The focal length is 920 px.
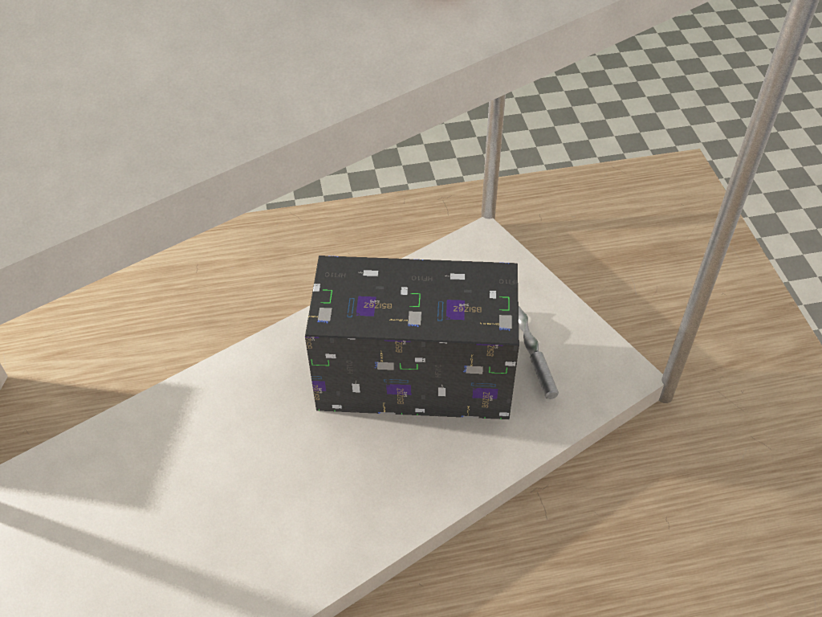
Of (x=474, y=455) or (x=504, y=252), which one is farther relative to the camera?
(x=504, y=252)

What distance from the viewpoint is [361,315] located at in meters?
0.525

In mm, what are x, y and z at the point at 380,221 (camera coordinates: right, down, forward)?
(-23, -67, 708)

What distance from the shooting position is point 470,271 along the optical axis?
0.546 m

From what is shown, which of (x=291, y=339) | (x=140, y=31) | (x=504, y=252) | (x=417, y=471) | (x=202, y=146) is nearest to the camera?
(x=202, y=146)

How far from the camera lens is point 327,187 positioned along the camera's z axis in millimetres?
1930

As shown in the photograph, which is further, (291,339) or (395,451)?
(291,339)

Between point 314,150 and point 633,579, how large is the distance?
356 millimetres

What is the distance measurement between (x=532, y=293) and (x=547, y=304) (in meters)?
0.014

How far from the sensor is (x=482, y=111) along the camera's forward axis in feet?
6.863

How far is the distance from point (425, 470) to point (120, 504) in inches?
7.05

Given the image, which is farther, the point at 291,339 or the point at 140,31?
the point at 291,339

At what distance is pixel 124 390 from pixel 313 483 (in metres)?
0.155

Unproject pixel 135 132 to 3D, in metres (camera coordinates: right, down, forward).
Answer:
(-0.080, -0.051, 0.266)

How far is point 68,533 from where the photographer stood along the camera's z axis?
0.522 m

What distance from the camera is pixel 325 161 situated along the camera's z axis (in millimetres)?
275

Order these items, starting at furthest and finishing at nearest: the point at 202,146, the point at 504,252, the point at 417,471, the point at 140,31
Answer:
1. the point at 504,252
2. the point at 417,471
3. the point at 140,31
4. the point at 202,146

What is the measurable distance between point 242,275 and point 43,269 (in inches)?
17.13

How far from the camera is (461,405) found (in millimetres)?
559

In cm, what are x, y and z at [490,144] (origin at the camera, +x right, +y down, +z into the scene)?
(5.5, -11.3, 63.0)

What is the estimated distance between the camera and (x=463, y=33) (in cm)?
29.7

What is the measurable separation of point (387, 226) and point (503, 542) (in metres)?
0.271

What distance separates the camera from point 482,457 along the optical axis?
21.72 inches
